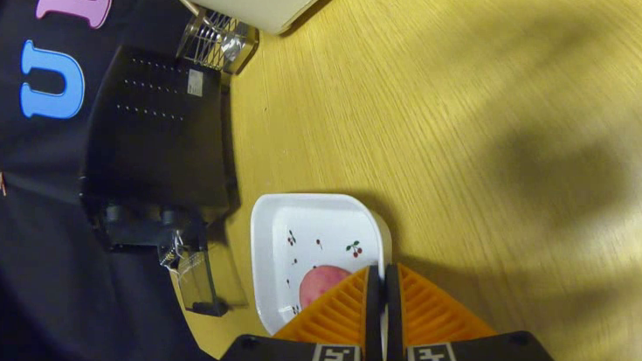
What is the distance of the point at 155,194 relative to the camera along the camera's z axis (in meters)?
0.27

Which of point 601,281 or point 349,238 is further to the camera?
point 349,238

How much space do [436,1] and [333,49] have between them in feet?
0.35

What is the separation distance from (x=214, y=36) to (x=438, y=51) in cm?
34.7

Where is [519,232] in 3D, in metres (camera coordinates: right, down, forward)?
(0.107, 0.037, 0.129)

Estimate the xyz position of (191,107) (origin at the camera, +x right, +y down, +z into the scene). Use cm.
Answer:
(-17.9, -10.4, 34.7)

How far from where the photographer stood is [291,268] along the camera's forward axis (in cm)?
24.3

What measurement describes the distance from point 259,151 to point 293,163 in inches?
2.65

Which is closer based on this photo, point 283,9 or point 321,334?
point 321,334

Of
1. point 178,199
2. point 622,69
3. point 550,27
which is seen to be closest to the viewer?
point 622,69

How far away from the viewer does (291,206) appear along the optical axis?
0.799 ft

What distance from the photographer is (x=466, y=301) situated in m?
0.15

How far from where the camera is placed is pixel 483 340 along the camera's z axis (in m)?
0.06

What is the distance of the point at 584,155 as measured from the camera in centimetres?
10.1

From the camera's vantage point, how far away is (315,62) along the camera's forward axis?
255 millimetres

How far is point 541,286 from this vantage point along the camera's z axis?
0.12m

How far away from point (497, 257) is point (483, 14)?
0.595 ft
